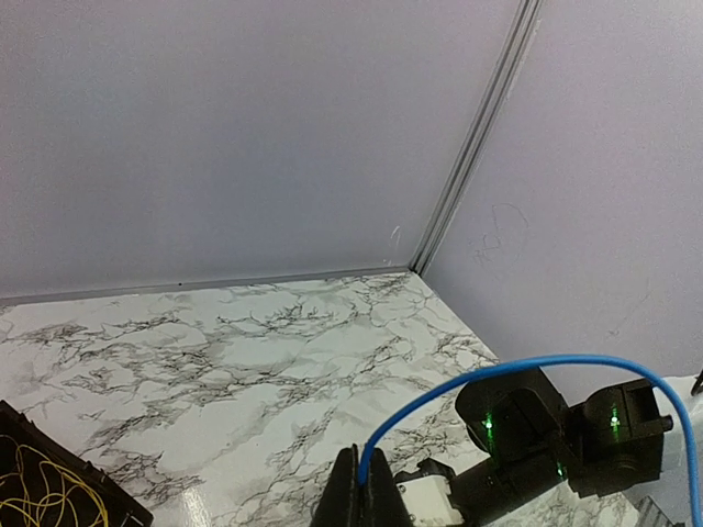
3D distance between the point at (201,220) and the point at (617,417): 57.6 centimetres
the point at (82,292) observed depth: 47.0 centimetres
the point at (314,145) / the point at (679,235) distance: 60.7 centimetres
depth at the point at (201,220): 54.1 centimetres
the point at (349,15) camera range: 45.6 centimetres
